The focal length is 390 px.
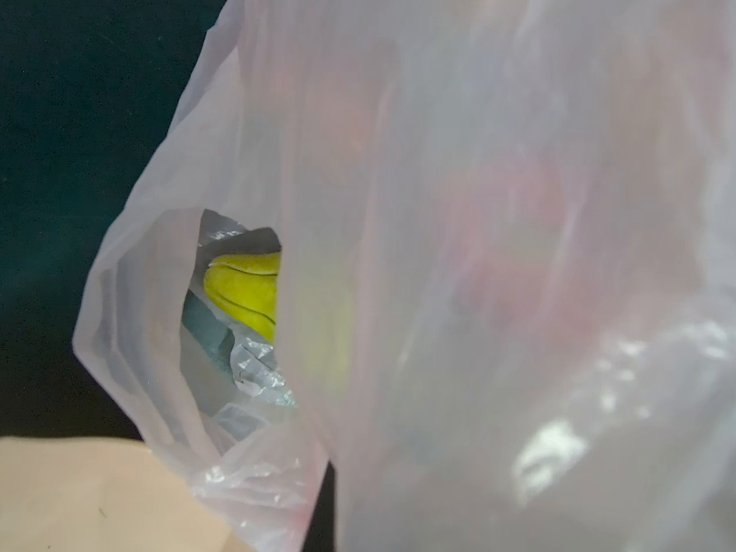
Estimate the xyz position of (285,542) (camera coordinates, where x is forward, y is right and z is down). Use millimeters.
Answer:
(157, -32, 95)

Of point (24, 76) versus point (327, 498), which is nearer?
point (327, 498)

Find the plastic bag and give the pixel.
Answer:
(526,209)

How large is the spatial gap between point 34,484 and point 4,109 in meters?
0.15

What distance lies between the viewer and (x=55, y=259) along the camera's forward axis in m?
0.17

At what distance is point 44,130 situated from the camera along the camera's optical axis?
0.16 m

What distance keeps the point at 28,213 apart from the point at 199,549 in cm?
16.7

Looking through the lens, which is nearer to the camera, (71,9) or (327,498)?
(327,498)

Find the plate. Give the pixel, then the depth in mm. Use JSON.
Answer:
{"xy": [9, 524], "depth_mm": 169}

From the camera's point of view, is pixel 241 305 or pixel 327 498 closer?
pixel 327 498

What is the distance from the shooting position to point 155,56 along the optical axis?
17.0 centimetres

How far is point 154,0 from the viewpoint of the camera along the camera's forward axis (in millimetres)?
166

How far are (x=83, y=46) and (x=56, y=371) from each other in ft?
0.44

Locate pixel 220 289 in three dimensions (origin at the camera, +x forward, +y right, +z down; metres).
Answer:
(0.187, -0.071, 0.005)

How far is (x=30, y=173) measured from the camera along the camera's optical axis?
0.513 feet

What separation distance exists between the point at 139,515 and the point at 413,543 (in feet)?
0.56

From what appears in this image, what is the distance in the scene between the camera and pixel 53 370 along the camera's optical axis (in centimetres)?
17.0

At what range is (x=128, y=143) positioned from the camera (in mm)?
170

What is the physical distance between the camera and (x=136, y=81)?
16.8cm
